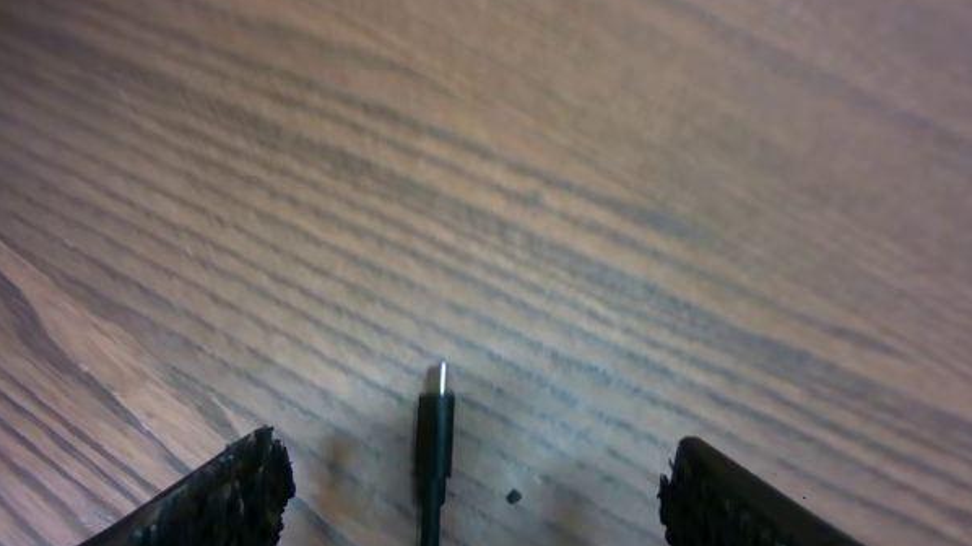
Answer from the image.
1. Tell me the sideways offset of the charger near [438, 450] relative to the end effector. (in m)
left: 0.012m
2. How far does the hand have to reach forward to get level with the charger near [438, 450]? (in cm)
3.0cm
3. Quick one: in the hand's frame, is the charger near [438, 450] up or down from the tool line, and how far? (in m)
down: 0.026m
